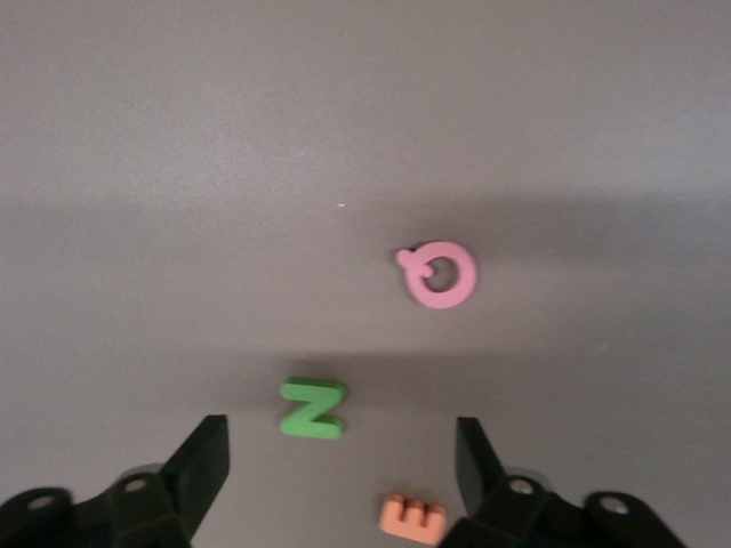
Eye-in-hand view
- Is the rounded pink letter beyond where the jaws end up after a 0.1 meters advance along their pointing direction?
1) No
2) Yes
- 1)
- In this wrist-cam shot, should you move up or down to point straight at the rounded pink letter?
1) down
2) up
- 2)
- The rounded pink letter sideways from the fingers: how far?
1) left: 0.032 meters
2) right: 0.032 meters
- 2)
